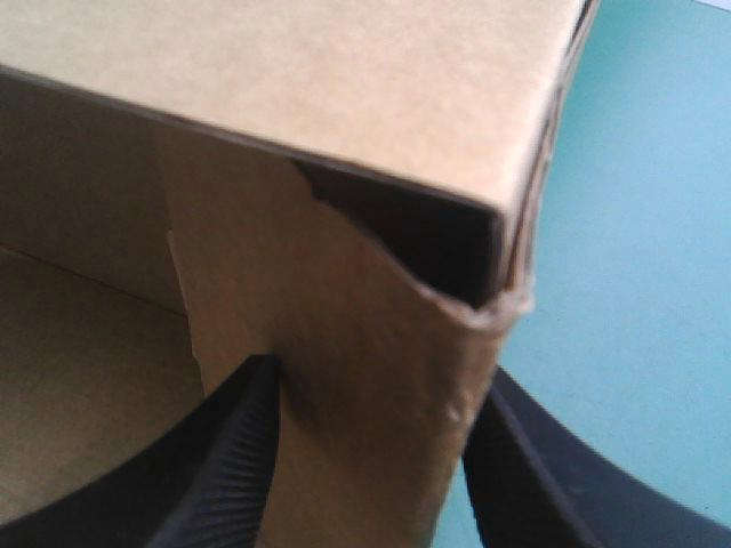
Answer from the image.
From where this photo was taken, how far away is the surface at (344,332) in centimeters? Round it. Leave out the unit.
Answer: 10
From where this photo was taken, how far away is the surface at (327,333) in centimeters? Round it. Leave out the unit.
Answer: 10
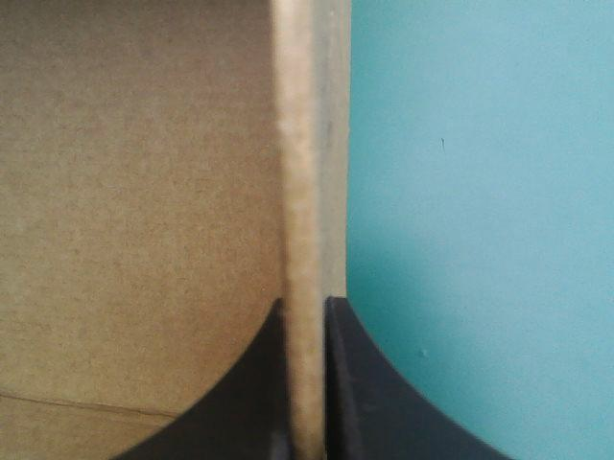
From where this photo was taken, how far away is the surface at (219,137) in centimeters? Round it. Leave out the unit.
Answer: 16
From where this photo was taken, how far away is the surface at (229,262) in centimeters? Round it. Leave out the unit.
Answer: 17
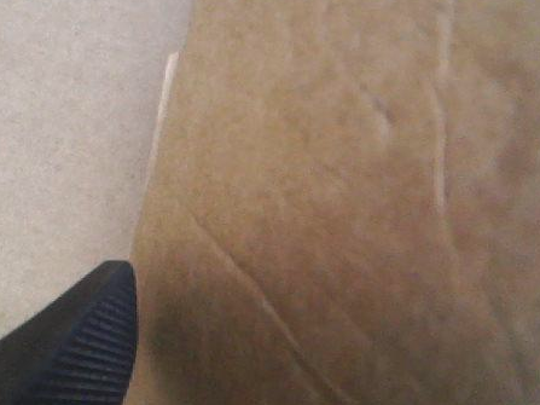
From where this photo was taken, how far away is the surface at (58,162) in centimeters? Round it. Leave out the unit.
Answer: 17
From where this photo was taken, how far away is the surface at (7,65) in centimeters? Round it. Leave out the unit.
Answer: 16
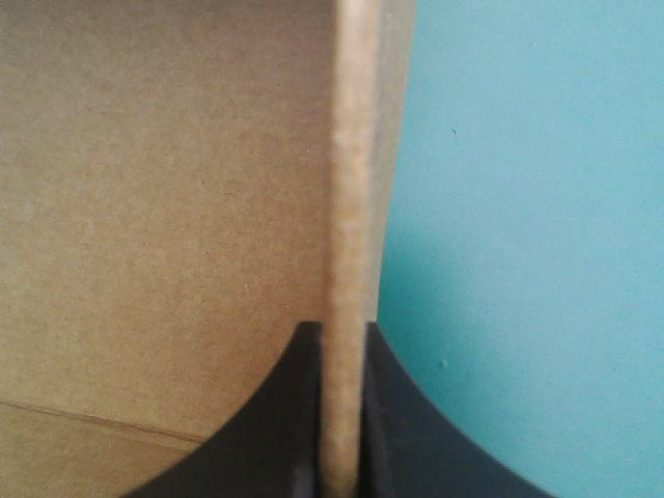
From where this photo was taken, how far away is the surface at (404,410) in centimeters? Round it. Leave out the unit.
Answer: 8
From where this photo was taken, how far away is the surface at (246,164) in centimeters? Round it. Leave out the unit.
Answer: 17
